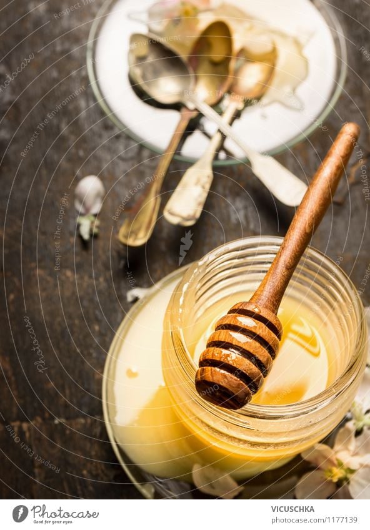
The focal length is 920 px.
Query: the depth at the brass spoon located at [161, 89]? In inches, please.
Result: 19.7
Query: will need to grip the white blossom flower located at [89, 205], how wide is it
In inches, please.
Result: 0.6
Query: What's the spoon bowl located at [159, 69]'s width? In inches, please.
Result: 1.0
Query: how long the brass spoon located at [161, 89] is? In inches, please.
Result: 5.0
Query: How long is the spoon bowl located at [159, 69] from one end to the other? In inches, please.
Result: 1.7
